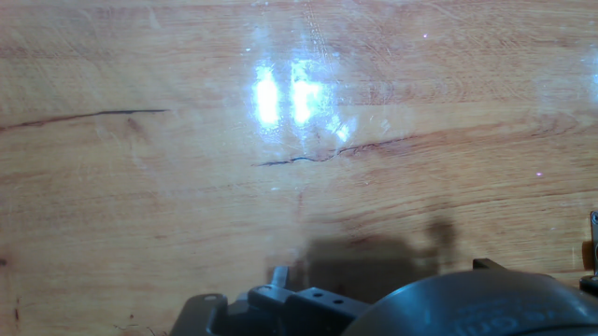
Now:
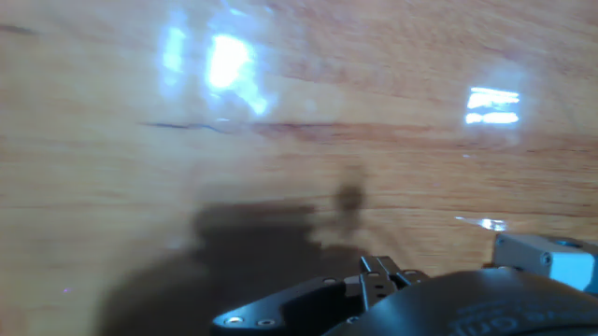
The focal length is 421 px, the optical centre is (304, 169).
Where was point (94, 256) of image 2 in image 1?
[233, 277]
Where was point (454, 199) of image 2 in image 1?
[539, 185]
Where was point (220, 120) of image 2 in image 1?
[312, 152]
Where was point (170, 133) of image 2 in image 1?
[275, 169]
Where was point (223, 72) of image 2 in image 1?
[308, 111]
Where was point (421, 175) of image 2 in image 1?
[502, 167]
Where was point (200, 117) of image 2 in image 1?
[296, 152]
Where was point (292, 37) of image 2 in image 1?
[361, 72]
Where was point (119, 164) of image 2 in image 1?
[240, 201]
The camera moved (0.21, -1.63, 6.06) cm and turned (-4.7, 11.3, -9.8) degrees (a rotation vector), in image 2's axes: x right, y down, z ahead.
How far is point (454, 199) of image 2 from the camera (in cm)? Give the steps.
Same point in image 1: (539, 185)
Lens distortion: small
With the camera's turn undone = (539, 185) rotated by (4.7, -11.3, 9.8) degrees = (437, 180)
Disparity in y = 180 - 199 = -19 px
Pixels from centre = 180 - 169 = 11 px
Depth = (focal length * move down - pixels from centre * move ahead) / disparity = (421 * (-1.63) - 11 * 6.06) / (-19) = (-686.23 - 66.66) / (-19) = -752.89 / (-19) = 39.6 cm
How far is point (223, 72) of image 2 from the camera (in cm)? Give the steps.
Same point in image 1: (308, 111)
Lens distortion: small
With the camera's turn undone = (308, 111) rotated by (4.7, -11.3, 9.8) degrees = (237, 69)
Disparity in x = 237 - 223 = 14 px
Pixels from centre = 237 - 304 = -67 px
Depth = (focal length * move right - pixels from centre * move ahead) / disparity = (421 * 0.21 - (-67) * 6.06) / 14 = (88.41 - (-406.02)) / 14 = 494.43 / 14 = 35.3 cm
